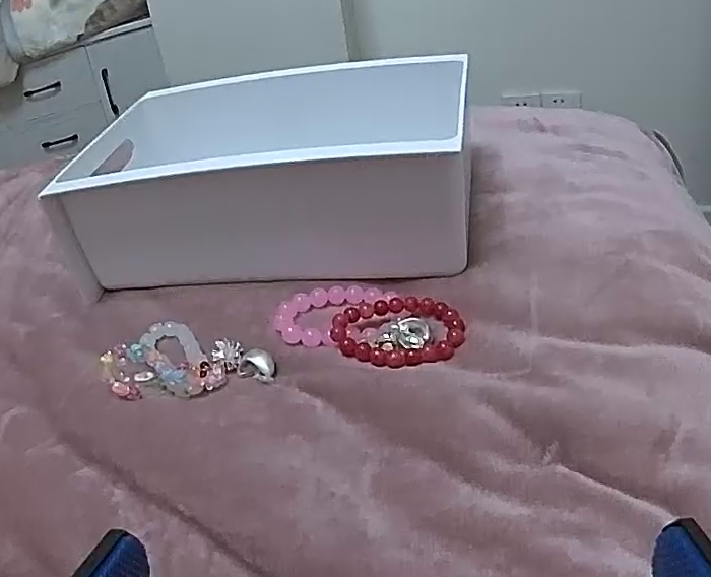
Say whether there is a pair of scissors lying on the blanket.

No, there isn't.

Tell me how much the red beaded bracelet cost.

The photo doesn't show the bracelet's price, so I can't tell.

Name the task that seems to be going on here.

Probably putting bracelets into a box.

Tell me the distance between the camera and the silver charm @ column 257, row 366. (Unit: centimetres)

approximately 36.2 centimeters

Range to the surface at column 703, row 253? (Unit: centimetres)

approximately 35.3 centimeters

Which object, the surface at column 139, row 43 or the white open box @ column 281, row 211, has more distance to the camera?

the surface at column 139, row 43

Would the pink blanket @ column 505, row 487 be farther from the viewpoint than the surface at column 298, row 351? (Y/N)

N

